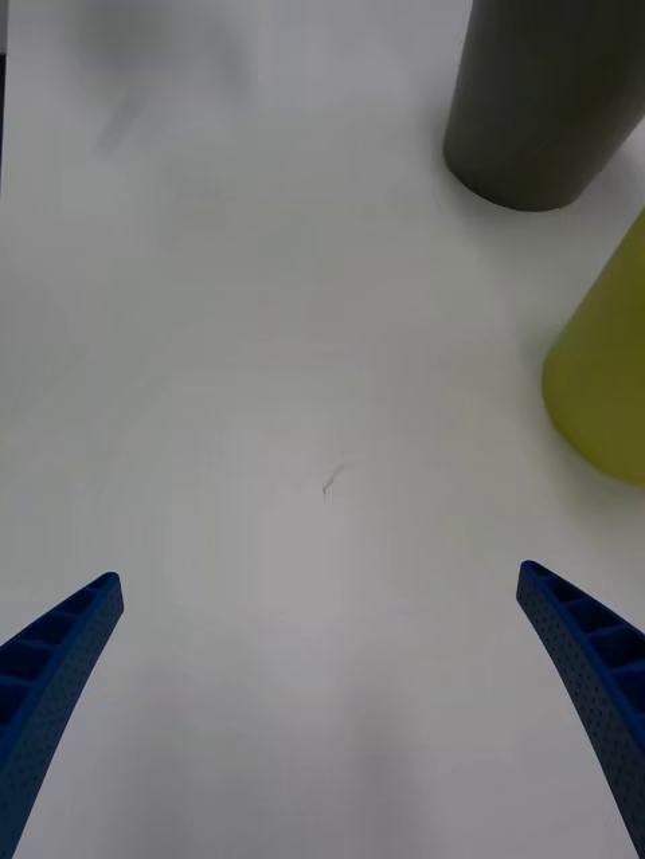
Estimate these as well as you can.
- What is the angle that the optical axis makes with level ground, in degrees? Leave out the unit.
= 65
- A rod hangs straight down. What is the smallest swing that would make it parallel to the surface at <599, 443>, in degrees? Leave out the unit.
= 4
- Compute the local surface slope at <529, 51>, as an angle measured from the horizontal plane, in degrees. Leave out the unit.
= 80
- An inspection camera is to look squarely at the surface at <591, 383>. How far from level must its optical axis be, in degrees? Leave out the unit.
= 8
